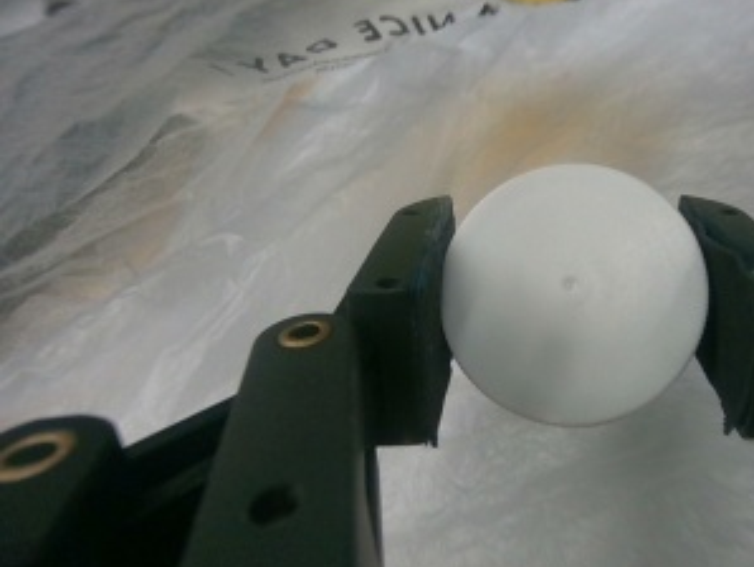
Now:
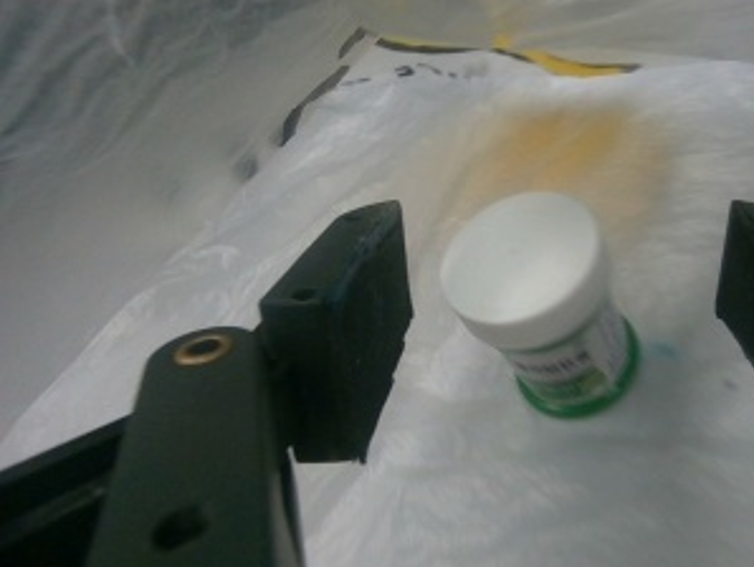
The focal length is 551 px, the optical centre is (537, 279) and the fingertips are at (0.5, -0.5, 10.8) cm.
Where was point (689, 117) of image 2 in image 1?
[667, 95]
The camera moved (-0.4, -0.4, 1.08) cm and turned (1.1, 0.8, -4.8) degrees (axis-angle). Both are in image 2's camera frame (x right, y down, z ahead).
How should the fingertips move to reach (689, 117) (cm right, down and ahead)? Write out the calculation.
Same point in image 1: (667, 95)
Lens distortion: small
With the camera's turn undone = (667, 95) rotated by (-1.1, -0.8, 4.8) degrees = (672, 118)
Shift in x = 672 - 689 = -17 px
Pixels from centre = 672 - 537 = 135 px
Depth = (focal length * move right - pixels from centre * move ahead) / shift = (551 * (-0.4) - 135 * 1.08) / (-17) = (-220.4 - 145.8) / (-17) = -366.2 / (-17) = 21.5 cm
Right of the camera = (x - centre x) * depth / focal length = (689 - 537) * 21.5 / 551 = 5.9 cm
Down from the camera = (y - centre y) * depth / focal length = (117 - 279) * 21.5 / 551 = -6.3 cm
Offset = (right, down, depth) - fingertips = (5.9, -6.3, 21.5) - (0.5, -0.5, 10.8) = (5.4, -5.8, 10.7) cm
Between the fingers? no
